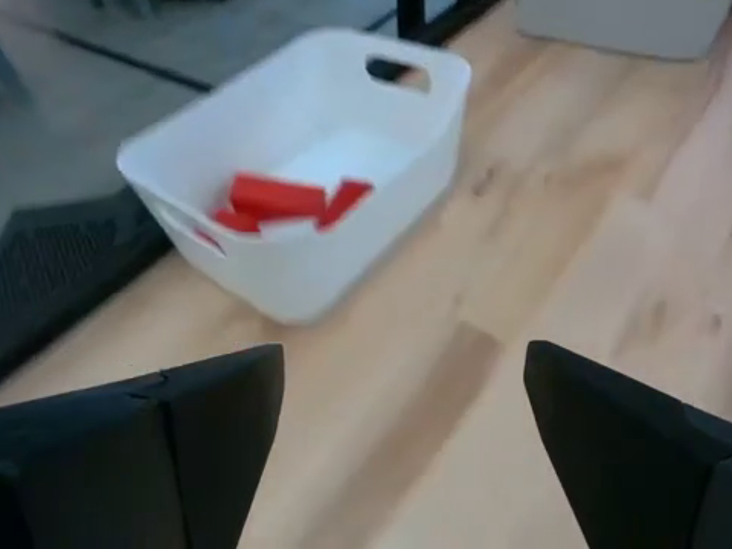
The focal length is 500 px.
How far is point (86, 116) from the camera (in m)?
2.319
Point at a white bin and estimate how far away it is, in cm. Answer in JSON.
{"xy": [302, 121], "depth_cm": 39.3}
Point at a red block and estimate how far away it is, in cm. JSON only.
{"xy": [269, 199], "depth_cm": 33.7}
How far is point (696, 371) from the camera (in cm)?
24.9
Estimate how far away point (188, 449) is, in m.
0.065
